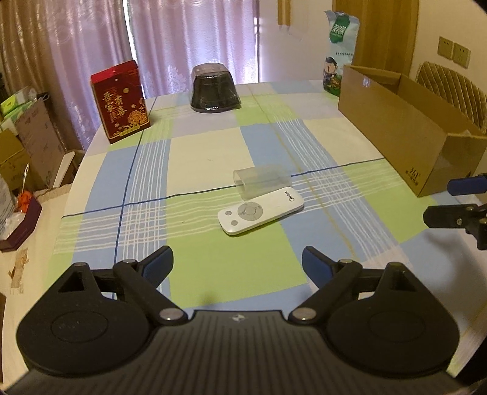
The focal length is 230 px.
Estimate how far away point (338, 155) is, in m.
0.387
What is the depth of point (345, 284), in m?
0.075
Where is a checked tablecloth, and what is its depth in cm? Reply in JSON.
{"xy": [213, 145], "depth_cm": 41.6}
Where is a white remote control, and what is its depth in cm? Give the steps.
Location: (261, 213)
Endpoints: (220, 225), (300, 195)
Apparent size = √((300 − 220)² + (225 − 195)²) = 85 px
Real size ≈ 11.3 cm
Depth = focal length × real size / apparent size = 230 × 11.3 / 85 = 30.6 cm
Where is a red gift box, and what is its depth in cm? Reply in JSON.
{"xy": [120, 101], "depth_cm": 40.2}
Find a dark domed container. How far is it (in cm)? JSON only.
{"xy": [215, 89], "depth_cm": 49.8}
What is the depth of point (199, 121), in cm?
49.0
